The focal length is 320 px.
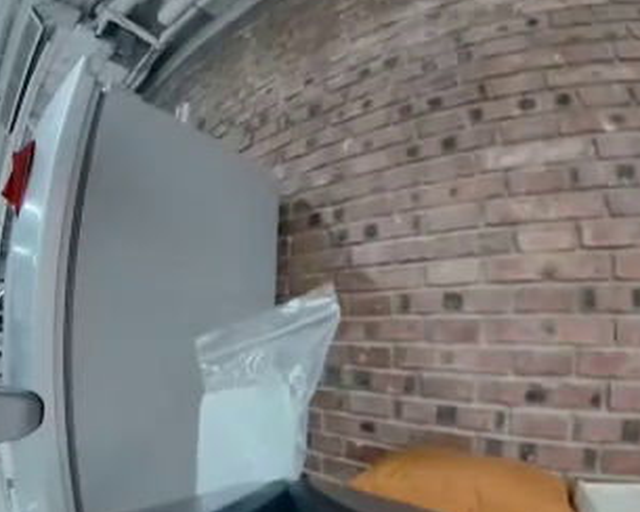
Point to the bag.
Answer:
(248, 399)

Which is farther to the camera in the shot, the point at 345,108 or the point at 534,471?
the point at 345,108

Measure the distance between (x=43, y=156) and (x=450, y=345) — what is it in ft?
2.785

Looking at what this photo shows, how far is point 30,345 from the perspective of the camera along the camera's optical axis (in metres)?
0.334

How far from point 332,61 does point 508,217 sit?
2.376ft

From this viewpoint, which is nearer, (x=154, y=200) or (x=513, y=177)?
(x=154, y=200)

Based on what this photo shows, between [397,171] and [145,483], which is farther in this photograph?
[397,171]

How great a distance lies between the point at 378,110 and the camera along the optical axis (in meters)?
0.843

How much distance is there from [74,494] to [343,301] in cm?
67.9

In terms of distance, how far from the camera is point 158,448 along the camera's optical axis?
45.9 cm

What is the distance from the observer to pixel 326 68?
98.7cm

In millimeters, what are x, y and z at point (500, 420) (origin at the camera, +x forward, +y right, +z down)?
(528, 364, 307)

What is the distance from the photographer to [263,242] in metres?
0.800

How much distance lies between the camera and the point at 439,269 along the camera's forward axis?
0.671 meters

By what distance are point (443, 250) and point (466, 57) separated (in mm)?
503

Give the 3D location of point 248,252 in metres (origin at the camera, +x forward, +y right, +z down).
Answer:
(0.748, -0.168, -0.010)

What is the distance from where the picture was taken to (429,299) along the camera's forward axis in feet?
2.190

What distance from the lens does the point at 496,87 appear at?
26.93 inches
